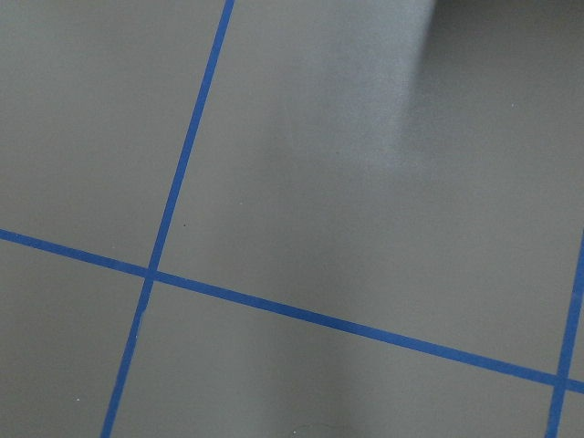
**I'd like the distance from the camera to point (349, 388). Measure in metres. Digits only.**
0.397

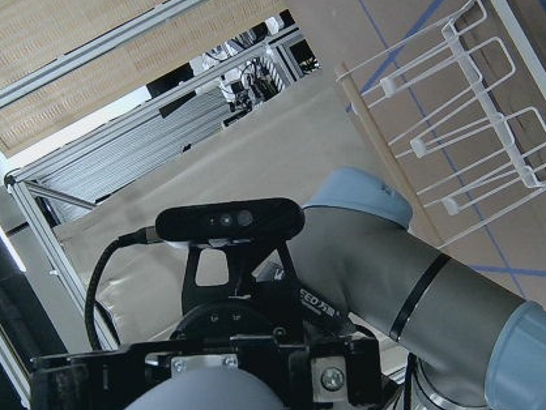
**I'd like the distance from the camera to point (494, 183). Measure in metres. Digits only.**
0.863

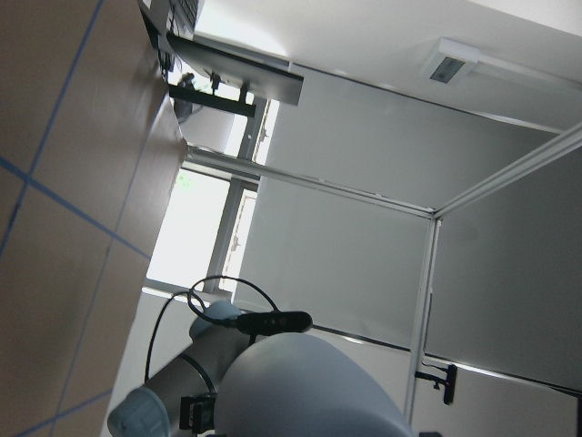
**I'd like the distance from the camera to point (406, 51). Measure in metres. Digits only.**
2.272

